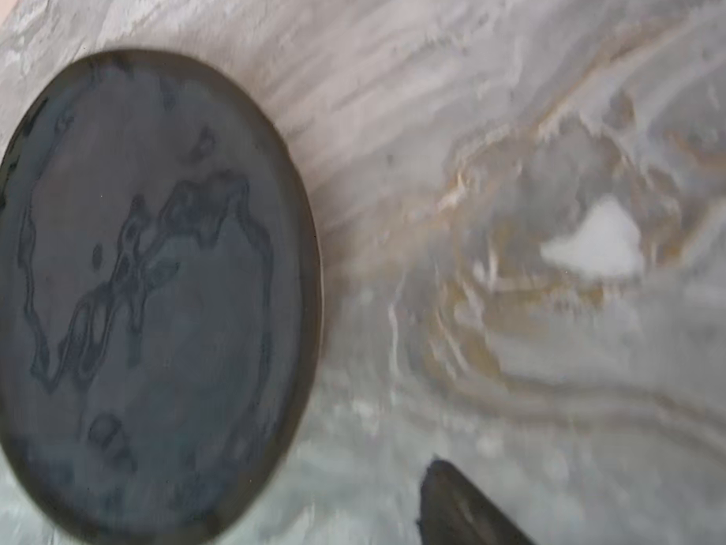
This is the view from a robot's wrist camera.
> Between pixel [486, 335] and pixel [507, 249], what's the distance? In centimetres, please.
2.3 centimetres.
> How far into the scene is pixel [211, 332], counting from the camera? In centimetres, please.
18.7 centimetres.
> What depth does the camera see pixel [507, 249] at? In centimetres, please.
17.1 centimetres.
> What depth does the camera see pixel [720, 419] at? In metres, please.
0.155 metres.
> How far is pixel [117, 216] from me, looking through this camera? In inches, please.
8.1 inches.
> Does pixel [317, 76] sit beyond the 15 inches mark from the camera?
No.
